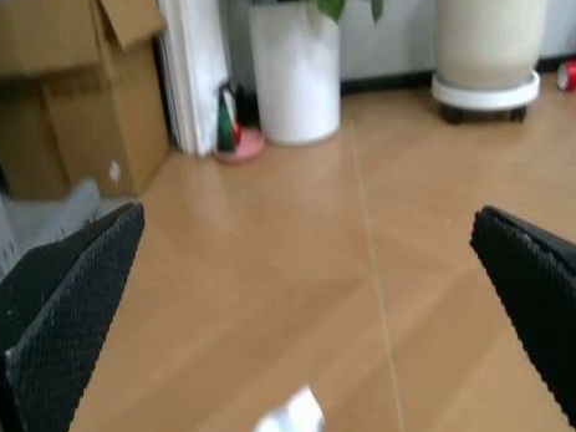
Need depth of the surface at 524,102 from the camera.
1.5 m

Is the surface at 234,240 or the surface at 383,279 the nearer one?
the surface at 383,279

Is it the surface at 316,163 or the surface at 96,64 that's closer to the camera?
the surface at 96,64

Is distance camera to the surface at 87,110 smaller than 0.9 m? Write 1 for yes and 0 for no.
0

Q: distance between the surface at 316,163 and the surface at 96,64?
0.8 m

